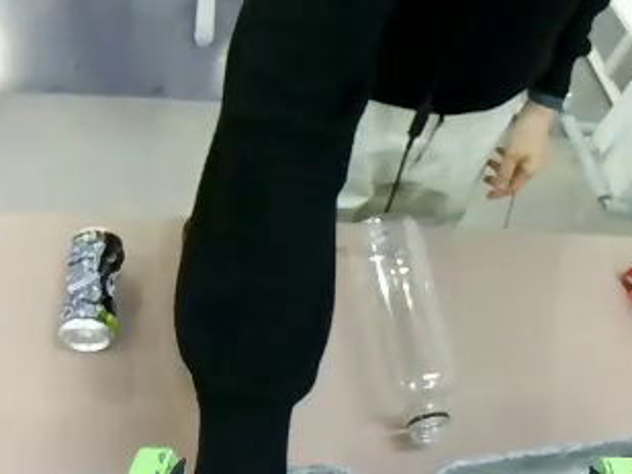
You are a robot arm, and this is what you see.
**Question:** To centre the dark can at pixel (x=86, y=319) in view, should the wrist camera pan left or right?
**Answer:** left

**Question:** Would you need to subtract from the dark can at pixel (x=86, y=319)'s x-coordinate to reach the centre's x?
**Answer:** no

